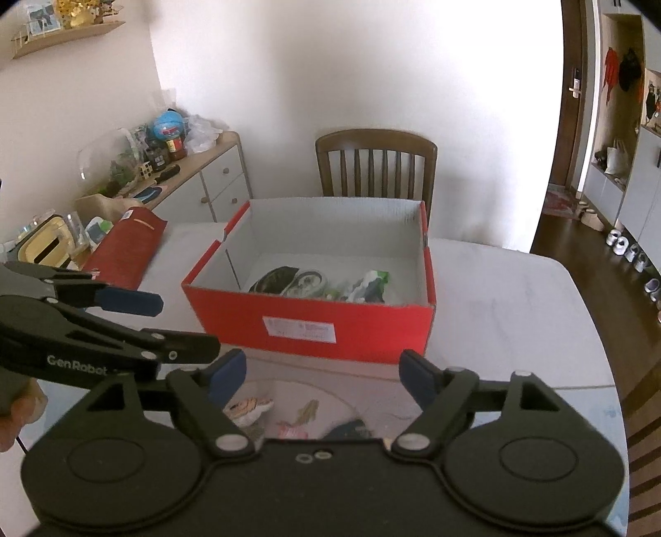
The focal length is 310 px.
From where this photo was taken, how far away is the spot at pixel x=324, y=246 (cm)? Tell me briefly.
Somewhere near 50.2 cm.
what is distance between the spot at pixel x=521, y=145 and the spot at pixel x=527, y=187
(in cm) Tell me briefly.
Around 18.6 cm, point to point.
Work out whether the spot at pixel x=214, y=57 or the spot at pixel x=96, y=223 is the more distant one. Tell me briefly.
It's the spot at pixel x=214, y=57.
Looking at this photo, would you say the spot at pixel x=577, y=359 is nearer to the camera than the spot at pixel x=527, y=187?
yes
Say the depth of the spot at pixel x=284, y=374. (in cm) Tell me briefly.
About 35.3 cm from the camera.
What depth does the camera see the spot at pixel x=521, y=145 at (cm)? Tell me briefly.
88.9 cm.
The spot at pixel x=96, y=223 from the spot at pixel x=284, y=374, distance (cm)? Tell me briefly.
69.0 cm
